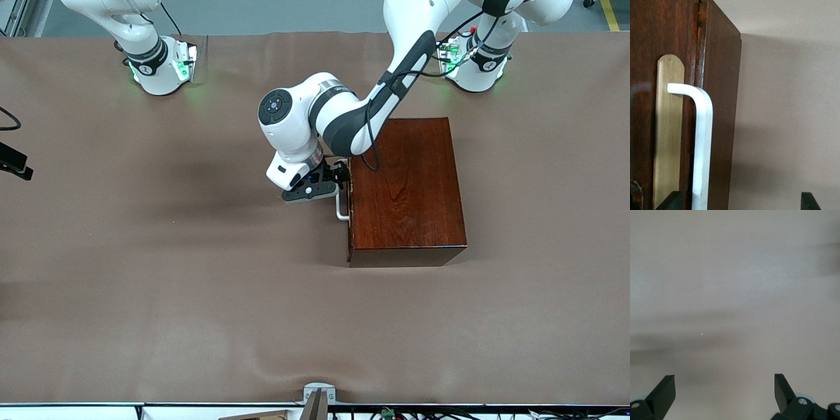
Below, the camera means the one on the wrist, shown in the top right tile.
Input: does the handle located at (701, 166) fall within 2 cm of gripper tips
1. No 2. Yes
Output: 1. No
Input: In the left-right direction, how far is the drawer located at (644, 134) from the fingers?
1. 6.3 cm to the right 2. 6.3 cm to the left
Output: 2. 6.3 cm to the left
